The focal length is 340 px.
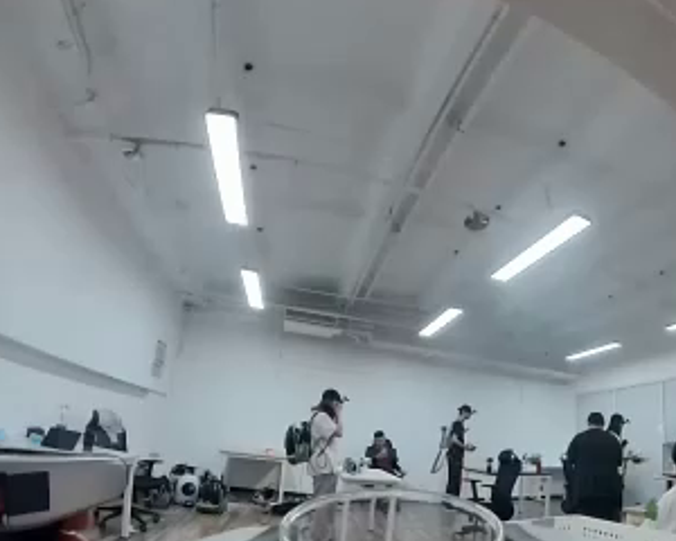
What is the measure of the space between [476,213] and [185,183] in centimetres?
283.9

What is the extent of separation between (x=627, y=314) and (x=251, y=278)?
6278mm

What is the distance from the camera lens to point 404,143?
2.860 meters

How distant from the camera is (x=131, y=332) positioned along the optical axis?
14.198ft

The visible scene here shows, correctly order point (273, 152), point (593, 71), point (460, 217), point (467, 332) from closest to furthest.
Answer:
point (593, 71), point (273, 152), point (460, 217), point (467, 332)

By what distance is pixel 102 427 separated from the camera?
3143 millimetres

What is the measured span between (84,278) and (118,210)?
918 millimetres

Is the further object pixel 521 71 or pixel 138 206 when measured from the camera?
pixel 138 206

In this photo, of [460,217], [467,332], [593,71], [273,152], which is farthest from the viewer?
[467,332]

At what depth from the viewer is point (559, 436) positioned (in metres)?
5.478

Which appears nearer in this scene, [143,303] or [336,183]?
[336,183]

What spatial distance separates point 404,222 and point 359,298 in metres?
2.125

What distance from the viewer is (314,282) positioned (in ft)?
17.338

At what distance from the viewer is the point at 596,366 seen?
5449 millimetres

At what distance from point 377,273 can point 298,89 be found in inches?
111.78

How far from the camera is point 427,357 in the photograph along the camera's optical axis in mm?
6116

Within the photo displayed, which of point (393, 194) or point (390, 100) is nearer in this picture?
point (390, 100)

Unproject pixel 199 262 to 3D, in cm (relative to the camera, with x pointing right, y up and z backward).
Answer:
(-201.6, 16.5, -500.4)

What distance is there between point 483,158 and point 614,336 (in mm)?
5110

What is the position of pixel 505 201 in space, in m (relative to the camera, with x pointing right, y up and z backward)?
(1.754, 0.803, -3.451)

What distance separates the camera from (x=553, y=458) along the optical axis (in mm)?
5270

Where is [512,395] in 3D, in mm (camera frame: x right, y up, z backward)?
(3476, -2390, -5875)

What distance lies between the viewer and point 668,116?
201.9 centimetres
